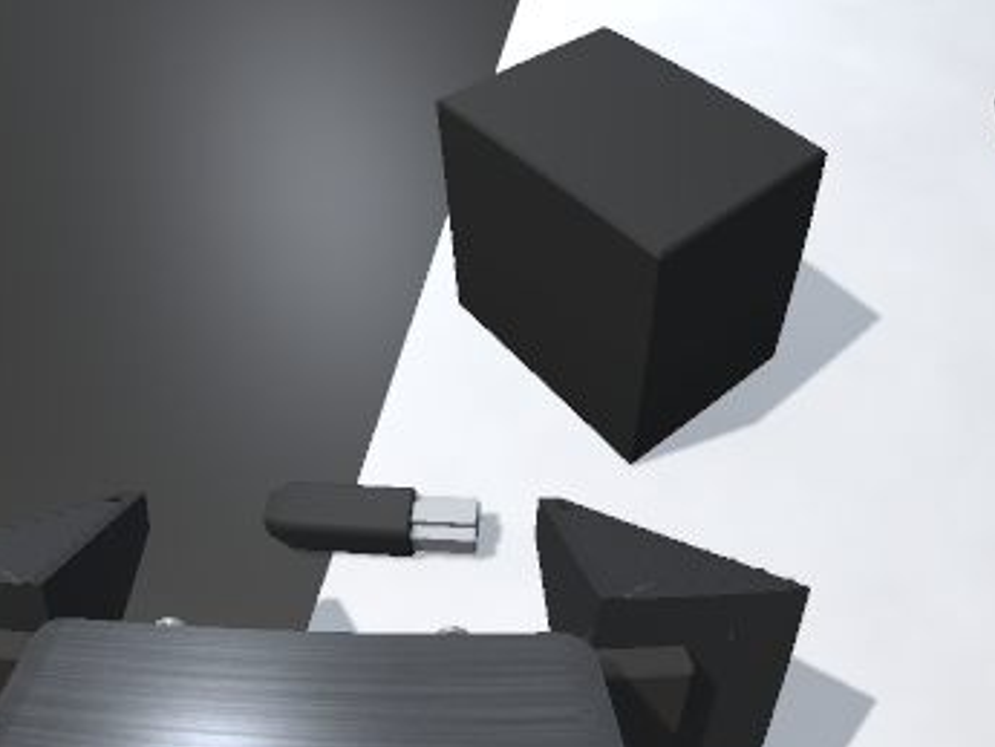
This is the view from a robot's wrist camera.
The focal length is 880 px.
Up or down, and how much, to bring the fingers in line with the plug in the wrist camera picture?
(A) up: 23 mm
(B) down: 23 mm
B
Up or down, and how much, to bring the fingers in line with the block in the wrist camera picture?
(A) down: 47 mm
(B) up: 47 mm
B
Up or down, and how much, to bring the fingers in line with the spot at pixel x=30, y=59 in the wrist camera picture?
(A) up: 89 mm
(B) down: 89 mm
A
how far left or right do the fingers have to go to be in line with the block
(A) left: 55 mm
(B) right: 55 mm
B
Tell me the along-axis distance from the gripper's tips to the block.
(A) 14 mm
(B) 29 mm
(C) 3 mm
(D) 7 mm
B
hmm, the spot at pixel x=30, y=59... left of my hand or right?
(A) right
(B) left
B
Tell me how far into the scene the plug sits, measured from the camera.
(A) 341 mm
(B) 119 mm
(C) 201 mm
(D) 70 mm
C
